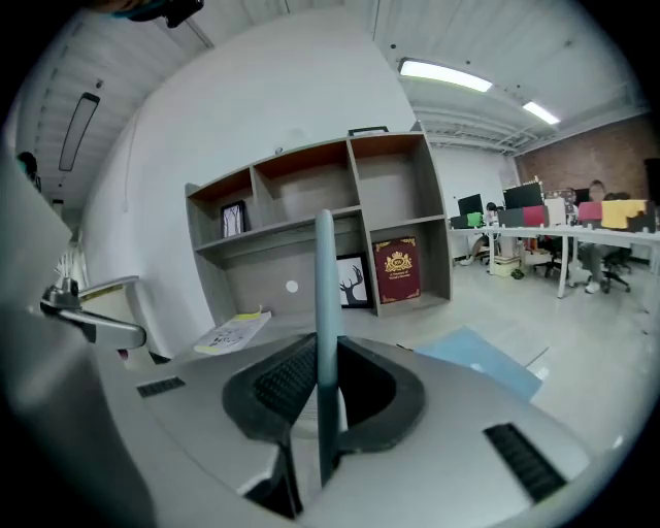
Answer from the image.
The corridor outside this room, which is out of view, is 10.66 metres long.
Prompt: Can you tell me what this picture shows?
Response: It shows a wide, fisheye view of an office with a grey shelving unit against a white wall, desks off to the right, and a gripper in the foreground.

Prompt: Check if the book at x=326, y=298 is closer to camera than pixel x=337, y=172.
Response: yes

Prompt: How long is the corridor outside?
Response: The corridor is 10.66 metres long.

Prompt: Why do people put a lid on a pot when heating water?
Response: A lid traps heat and steam, so the water boils sooner and uses less energy.

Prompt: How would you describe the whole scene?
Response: This is a bright office with white walls, a pale floor and strip lights on the ceiling, seen through a round fisheye lens. A grey shelving unit holding framed pictures and a dark red book-like item stands near the middle, behind a dark gripper. On the right, there are desks with monitors and colourful items draped over dividers, with people nearby.

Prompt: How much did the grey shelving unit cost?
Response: I can't tell the shelving unit's price from a photo.

